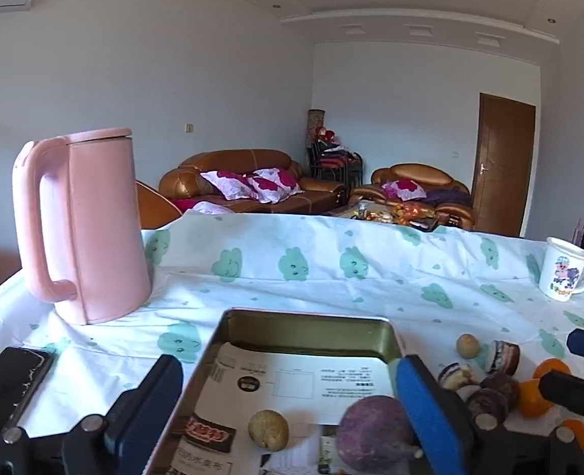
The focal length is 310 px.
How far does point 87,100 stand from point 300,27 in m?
3.255

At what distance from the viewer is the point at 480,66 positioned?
11.070 feet

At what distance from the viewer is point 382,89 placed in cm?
417.0

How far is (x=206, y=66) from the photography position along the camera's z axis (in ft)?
9.128

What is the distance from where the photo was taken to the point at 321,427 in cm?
19.1

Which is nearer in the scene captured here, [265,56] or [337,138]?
[265,56]

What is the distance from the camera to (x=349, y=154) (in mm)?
4285

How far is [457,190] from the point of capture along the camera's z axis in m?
3.464

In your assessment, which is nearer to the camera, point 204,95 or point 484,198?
point 204,95

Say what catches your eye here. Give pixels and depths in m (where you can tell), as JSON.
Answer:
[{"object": "pink kettle", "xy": [82, 228], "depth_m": 0.271}, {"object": "round purple fruit", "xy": [376, 434], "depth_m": 0.139}, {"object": "white cartoon mug", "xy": [566, 277]}, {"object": "cloud-print tablecloth", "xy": [348, 259], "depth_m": 0.466}, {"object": "pink metal tray", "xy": [307, 325], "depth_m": 0.267}, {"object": "small yellow-brown fruit", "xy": [268, 430], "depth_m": 0.170}]

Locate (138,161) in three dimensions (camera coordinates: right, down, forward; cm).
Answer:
(-129.8, -68.0, 236.1)

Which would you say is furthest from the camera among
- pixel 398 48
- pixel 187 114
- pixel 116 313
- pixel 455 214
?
pixel 398 48

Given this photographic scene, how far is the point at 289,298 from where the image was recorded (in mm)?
357

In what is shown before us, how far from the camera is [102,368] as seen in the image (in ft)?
0.716

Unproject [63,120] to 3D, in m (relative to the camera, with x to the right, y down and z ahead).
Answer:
(-1.634, -0.913, 1.679)

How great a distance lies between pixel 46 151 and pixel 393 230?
1.609 ft

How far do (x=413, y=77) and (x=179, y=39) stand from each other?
10.597 feet

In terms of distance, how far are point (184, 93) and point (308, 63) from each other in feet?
8.605
